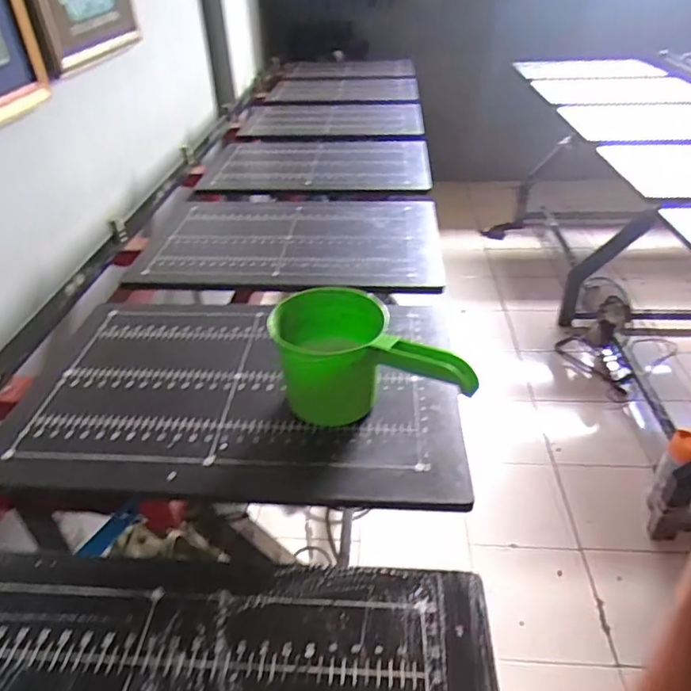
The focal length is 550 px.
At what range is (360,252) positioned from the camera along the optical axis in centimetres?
114.3

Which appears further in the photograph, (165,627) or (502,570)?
(502,570)

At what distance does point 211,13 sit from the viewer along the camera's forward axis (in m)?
2.188

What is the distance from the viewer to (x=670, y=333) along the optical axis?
249.3cm

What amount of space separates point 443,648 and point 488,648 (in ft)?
0.126

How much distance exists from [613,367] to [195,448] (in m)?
2.048

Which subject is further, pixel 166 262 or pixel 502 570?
pixel 502 570

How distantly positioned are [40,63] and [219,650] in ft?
3.603

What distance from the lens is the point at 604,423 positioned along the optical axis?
200.4 centimetres

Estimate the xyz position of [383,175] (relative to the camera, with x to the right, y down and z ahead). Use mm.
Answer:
(103, -463, 1510)

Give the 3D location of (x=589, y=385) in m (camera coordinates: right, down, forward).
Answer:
(0.978, 0.161, 2.225)

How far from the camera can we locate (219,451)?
2.223 ft

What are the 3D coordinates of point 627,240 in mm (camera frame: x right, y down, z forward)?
(1175, -438, 2313)

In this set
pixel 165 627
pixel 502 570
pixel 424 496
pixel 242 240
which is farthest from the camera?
pixel 502 570

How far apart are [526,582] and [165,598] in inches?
49.02

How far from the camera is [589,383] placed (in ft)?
7.306

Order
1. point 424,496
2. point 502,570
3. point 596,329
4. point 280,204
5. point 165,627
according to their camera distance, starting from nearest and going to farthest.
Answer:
point 165,627 < point 424,496 < point 280,204 < point 502,570 < point 596,329

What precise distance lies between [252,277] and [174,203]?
549 millimetres

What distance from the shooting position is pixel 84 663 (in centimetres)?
47.8

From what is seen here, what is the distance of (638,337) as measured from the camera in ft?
7.838

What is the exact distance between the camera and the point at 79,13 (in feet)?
4.048

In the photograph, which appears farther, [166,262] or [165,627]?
[166,262]

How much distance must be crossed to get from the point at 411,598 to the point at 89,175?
4.671ft
